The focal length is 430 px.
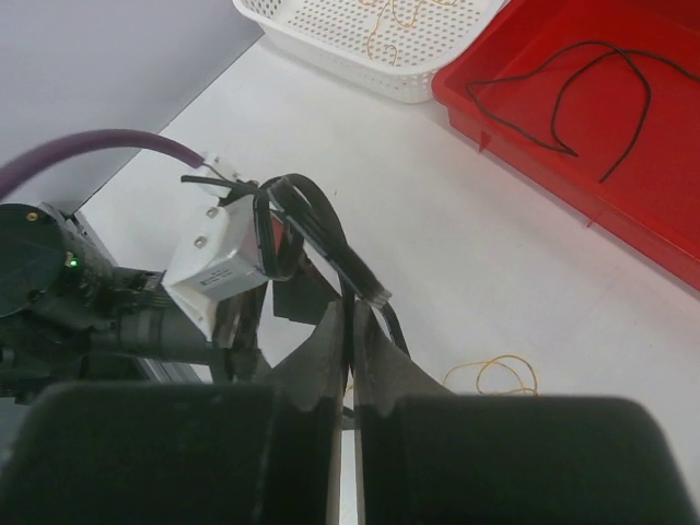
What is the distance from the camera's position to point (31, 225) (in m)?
0.217

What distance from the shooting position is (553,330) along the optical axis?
422mm

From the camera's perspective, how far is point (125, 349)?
0.859 feet

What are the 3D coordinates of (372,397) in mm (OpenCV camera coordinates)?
(4, 22, 71)

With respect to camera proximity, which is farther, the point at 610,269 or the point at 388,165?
the point at 388,165

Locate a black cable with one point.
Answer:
(555, 111)

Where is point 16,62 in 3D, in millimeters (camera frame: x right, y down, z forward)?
(-410, -252, 519)

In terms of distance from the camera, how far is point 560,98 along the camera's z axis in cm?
49.8

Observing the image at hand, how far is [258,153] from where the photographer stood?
58.0 cm

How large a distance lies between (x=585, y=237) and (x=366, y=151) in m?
0.271

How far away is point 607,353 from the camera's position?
0.404 m

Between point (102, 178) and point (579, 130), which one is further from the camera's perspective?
point (102, 178)

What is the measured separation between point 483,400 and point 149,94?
75.3cm

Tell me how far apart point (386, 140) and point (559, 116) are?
20.3 cm

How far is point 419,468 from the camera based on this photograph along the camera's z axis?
0.106 ft

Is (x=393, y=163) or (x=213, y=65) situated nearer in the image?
(x=393, y=163)

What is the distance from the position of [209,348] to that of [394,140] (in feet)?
1.242

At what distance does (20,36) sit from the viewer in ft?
1.657
